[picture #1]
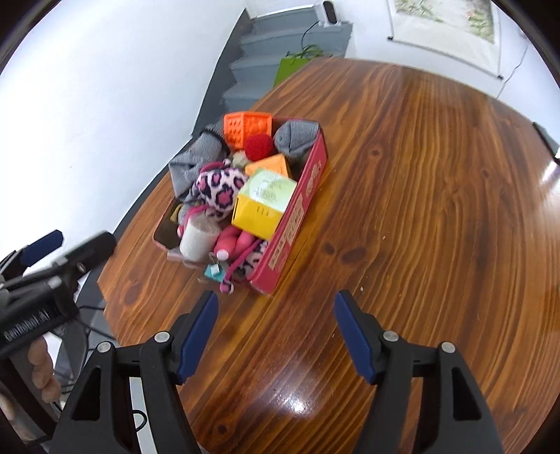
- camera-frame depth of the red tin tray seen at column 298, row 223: 10.1in
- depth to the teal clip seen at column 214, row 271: 8.1in
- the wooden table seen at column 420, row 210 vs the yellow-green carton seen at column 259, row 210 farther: the wooden table
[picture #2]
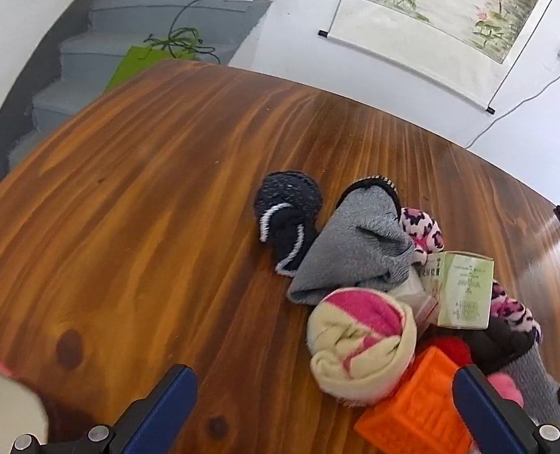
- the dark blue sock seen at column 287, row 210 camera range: 9.0in
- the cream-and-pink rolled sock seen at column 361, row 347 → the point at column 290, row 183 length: 5.1in
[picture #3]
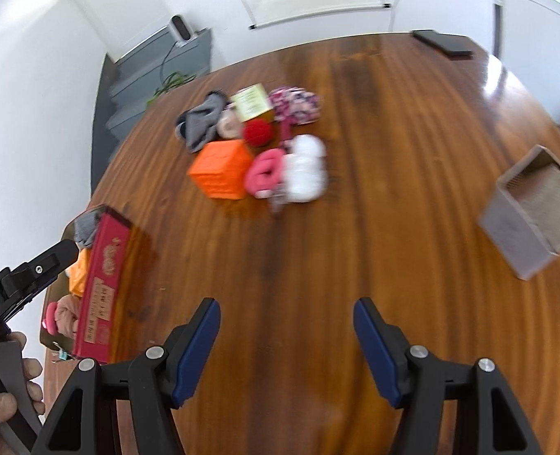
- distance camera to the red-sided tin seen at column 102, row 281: 11.4in
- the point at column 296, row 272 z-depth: 9.2in
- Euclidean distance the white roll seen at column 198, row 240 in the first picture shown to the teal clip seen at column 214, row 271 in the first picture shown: 1.5in
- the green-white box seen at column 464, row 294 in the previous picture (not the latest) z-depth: 7.1in
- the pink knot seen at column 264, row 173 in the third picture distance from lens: 11.4in
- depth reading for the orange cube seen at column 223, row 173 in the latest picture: 10.5in
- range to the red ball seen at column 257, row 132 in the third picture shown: 12.6in
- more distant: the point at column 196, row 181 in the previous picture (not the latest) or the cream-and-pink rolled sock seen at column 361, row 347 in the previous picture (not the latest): the point at column 196, row 181 in the previous picture (not the latest)
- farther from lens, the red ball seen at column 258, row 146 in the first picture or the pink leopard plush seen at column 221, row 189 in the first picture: the red ball
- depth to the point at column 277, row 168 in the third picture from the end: 10.0in
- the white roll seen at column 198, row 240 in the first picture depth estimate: 8.5in
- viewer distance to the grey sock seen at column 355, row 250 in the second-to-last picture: 7.3in
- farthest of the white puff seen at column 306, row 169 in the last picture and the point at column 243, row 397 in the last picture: the white puff seen at column 306, row 169 in the last picture
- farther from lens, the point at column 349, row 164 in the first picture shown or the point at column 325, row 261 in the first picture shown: the point at column 349, row 164 in the first picture shown
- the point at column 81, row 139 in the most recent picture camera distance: 51.5in
